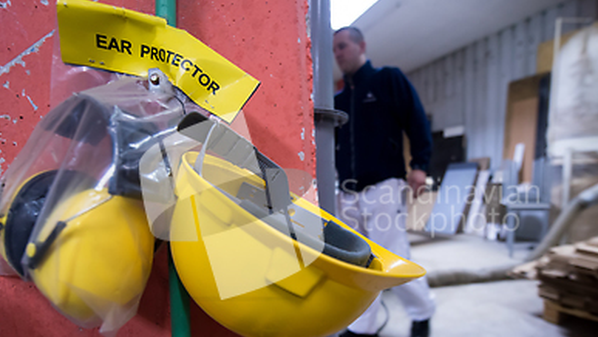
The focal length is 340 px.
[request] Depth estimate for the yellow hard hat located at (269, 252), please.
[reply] 38.5 centimetres
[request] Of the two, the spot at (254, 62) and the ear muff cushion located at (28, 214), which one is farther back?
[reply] the spot at (254, 62)
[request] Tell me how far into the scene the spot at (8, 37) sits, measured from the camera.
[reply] 48.8 centimetres
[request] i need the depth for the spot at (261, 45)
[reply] 57.1 centimetres
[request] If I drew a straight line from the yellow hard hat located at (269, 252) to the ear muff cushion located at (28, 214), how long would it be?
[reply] 27.8 centimetres
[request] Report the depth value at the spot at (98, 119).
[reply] 40.7 centimetres
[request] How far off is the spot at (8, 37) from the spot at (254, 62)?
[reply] 35.0 centimetres
